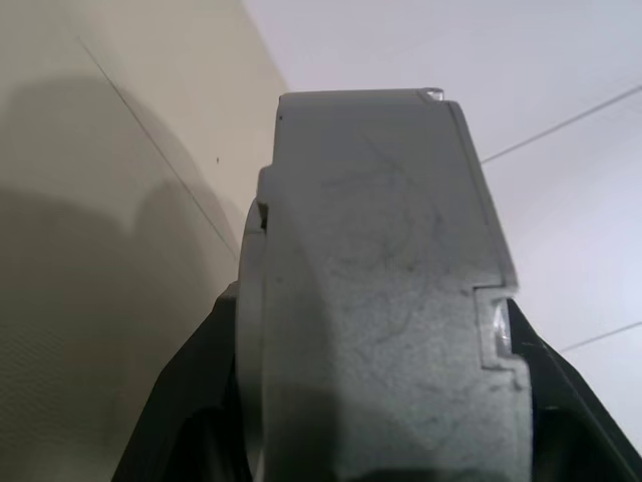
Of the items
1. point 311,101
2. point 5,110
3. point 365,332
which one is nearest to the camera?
point 365,332

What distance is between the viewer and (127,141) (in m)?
0.152

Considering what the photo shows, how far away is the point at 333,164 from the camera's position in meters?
0.066

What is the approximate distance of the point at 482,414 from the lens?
0.179 ft

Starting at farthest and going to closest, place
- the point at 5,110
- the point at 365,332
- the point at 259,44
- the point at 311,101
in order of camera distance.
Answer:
the point at 259,44 > the point at 5,110 > the point at 311,101 > the point at 365,332

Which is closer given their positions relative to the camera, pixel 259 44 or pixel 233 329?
pixel 233 329

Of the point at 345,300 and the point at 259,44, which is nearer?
the point at 345,300

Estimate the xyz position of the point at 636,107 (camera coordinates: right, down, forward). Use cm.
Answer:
(41.3, -17.6, 51.1)

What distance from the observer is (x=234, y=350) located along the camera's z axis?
0.215 feet

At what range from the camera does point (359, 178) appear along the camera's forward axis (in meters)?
0.065

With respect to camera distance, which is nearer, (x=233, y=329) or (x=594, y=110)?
(x=233, y=329)

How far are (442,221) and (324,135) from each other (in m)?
0.026

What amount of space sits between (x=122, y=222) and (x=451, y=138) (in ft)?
0.343

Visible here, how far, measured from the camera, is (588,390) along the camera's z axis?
0.215 feet

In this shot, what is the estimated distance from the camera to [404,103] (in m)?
0.073

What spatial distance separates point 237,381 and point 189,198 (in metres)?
0.129

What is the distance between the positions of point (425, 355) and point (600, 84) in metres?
0.602

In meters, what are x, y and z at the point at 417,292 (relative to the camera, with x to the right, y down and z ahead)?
(0.014, 0.007, 0.057)

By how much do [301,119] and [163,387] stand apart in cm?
5.2

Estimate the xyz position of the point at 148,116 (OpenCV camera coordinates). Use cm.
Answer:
(-7.6, -5.5, 17.3)

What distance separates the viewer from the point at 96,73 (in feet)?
0.498

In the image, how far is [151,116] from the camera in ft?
0.571

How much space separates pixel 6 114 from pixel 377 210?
0.347 feet
